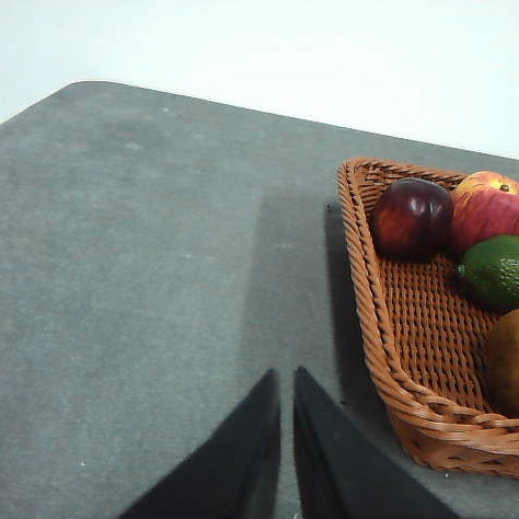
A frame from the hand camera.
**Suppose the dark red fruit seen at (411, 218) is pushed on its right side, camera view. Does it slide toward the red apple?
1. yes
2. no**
2

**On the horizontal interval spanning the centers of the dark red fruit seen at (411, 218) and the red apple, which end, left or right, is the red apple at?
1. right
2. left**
1

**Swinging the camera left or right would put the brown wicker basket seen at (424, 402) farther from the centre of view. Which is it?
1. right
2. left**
2

